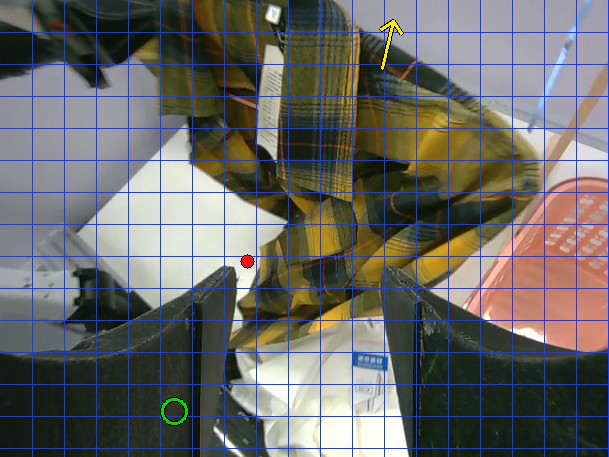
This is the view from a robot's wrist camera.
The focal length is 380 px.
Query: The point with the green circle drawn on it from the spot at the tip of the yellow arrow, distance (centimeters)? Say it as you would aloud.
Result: eighty-seven centimetres
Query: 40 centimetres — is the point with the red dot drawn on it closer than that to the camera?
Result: nope
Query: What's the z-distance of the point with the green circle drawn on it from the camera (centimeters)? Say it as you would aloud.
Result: eight centimetres
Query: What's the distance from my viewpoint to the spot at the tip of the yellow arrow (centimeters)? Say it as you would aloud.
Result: seventy-seven centimetres
